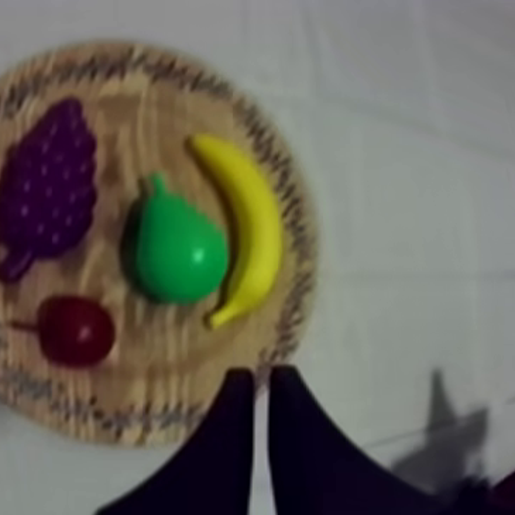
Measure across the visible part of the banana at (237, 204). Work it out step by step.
Physical size ≈ 13.6 cm
Endpoints: (231, 145), (248, 310)
Size in pixels = √((248 - 231)² + (310 - 145)²) = 166 px
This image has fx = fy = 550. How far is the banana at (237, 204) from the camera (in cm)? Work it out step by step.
Distance = focal length · physical size / size in pixels = 550 · 13.6 / 166 = 45.1 cm
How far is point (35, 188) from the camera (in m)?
0.330
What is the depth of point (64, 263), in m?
0.387
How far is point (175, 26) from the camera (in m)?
0.478
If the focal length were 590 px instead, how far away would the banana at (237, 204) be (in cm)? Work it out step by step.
Distance = focal length · physical size / size in pixels = 590 · 13.6 / 166 = 48.3 cm
